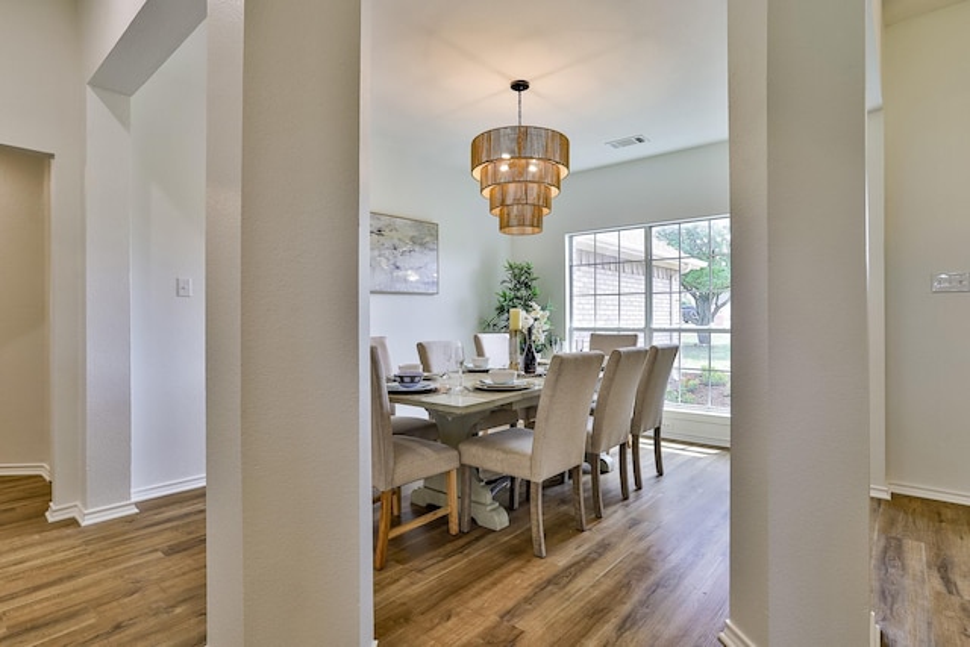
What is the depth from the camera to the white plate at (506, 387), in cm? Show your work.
Edge pixels: (474, 386), (531, 385)
Physical span parallel to the image plane ≈ 30.7 cm
Span in pixels = sqrt((531 - 474)^2 + (386 - 385)^2) = 57 px
Focal length ≈ 480 px
Distance from the camera = focal length * physical span / span in pixels = 480 * 30.7 / 57 = 258.5 cm
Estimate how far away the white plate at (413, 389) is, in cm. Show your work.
Edge pixels: (386, 388), (439, 387)
Physical span parallel to the image plane ≈ 27.7 cm
Span in pixels = sqrt((439 - 386)^2 + (388 - 387)^2) = 53 px
Distance from the camera = focal length * physical span / span in pixels = 480 * 27.7 / 53 = 250.9 cm
